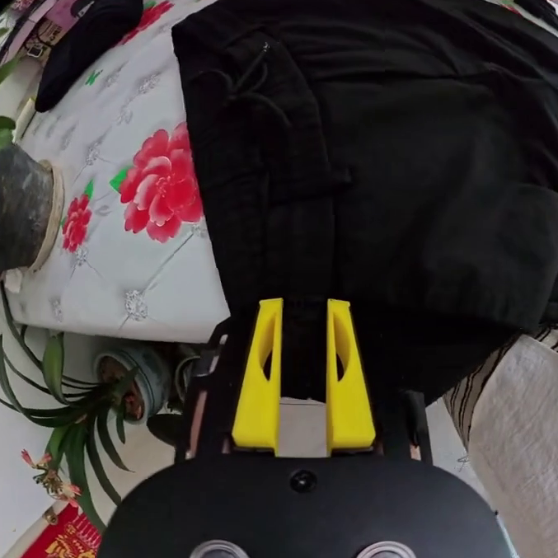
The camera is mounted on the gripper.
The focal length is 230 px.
What's the camera depth reading for pixel 108,316 (m)? Leave out the unit. 0.212
Along the camera's optical axis, how much farther is pixel 172,158 than pixel 376,427 (m)? Leave out the unit. 0.133
Which is nearer to us in this shot, pixel 232,386 or the floral bedspread located at 141,187? pixel 232,386
Which of these two is further from the camera: pixel 224,410, pixel 141,227? pixel 141,227
i need the depth for pixel 342,388
Measure in m. Leave out the unit. 0.070
